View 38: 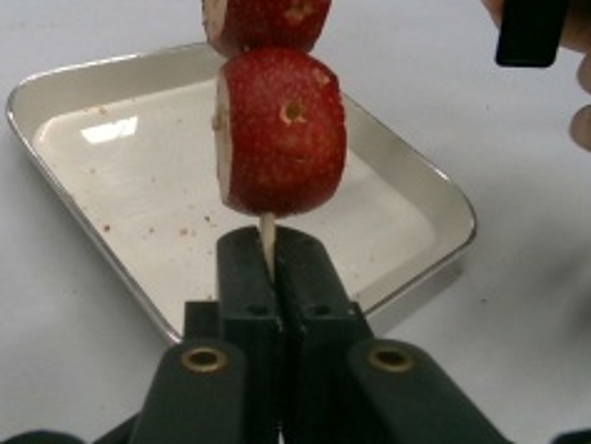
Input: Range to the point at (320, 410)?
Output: 0.078 m
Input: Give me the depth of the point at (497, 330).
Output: 0.219 m
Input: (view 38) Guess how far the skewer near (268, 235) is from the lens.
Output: 0.097 m
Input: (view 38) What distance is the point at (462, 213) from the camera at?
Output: 0.236 m
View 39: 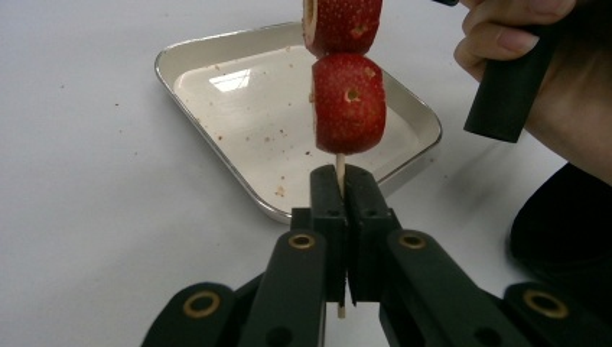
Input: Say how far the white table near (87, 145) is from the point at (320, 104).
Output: 0.139 m
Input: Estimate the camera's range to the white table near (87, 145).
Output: 0.161 m
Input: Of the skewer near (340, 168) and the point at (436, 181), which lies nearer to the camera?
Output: The skewer near (340, 168)
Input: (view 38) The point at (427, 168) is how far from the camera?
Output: 0.248 m
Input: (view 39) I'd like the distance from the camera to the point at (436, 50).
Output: 0.333 m
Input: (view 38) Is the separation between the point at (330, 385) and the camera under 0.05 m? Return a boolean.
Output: False
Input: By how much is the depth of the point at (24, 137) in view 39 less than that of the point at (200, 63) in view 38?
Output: 0.105 m
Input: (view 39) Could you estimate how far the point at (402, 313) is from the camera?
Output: 0.067 m
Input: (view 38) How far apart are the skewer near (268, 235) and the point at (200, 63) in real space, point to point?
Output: 0.185 m
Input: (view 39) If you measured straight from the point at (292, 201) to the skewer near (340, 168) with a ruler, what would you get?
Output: 0.075 m
